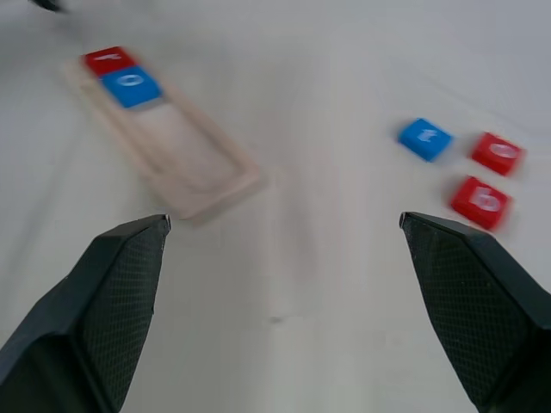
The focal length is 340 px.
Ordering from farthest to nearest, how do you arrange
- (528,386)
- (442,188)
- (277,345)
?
(442,188), (277,345), (528,386)

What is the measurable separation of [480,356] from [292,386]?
11.9 centimetres

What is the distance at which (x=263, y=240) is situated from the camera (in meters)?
0.211

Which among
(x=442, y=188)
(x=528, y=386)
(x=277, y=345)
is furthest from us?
(x=442, y=188)

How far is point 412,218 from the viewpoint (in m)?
0.098

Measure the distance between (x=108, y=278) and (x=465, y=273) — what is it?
0.241 ft

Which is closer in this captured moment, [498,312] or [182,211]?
[498,312]

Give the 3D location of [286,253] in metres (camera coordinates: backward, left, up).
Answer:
(-0.207, -0.009, -0.029)

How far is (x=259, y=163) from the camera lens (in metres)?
0.243

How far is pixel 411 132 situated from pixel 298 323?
0.176m

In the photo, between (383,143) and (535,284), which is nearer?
(535,284)

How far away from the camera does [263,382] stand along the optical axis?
0.540 feet

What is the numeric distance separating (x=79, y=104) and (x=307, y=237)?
0.686 ft

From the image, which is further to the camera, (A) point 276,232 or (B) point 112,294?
(A) point 276,232

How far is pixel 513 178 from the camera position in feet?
0.829

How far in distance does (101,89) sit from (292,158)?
6.72 inches

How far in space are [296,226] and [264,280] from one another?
1.65 inches

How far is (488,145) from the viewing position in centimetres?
26.9

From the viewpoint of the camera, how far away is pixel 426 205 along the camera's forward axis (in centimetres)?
23.4

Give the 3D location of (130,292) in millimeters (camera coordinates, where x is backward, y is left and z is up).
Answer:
(-74, 31, -19)

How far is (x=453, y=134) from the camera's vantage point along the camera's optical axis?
10.93 inches

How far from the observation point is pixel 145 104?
0.882 ft

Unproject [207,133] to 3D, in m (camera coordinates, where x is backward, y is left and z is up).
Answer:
(-0.256, 0.048, 0.055)
